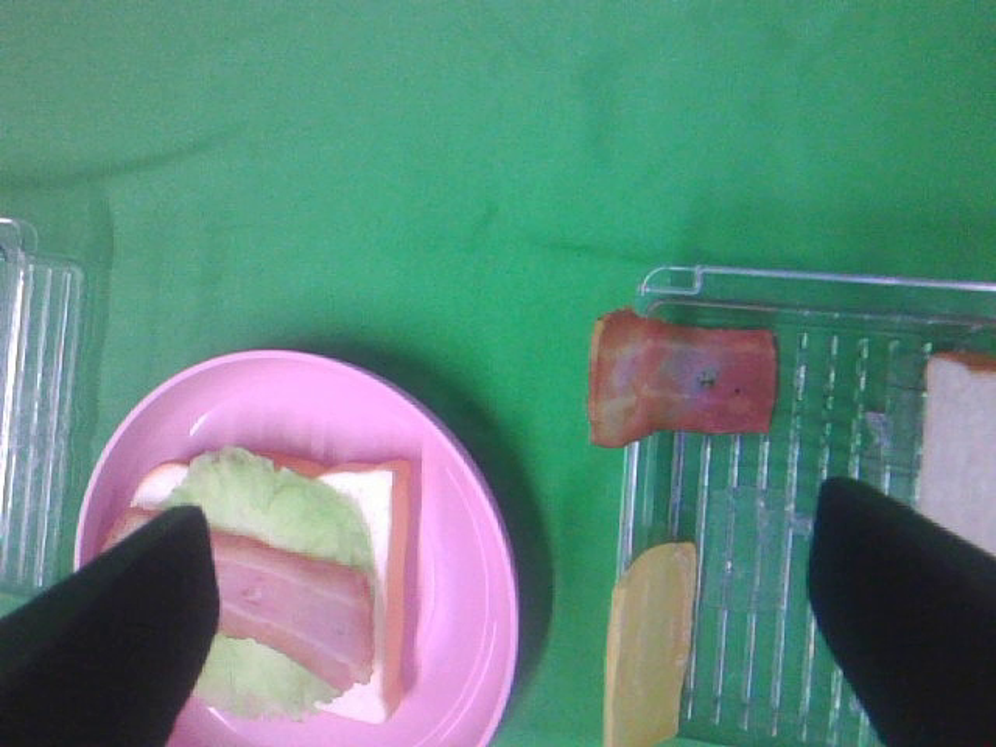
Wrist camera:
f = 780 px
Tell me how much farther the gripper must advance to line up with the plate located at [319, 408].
Ignoring sideways offset, the plate located at [319, 408] is ahead of the fingertips along the tool axis by 0.224 m.
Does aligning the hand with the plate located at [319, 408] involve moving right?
no
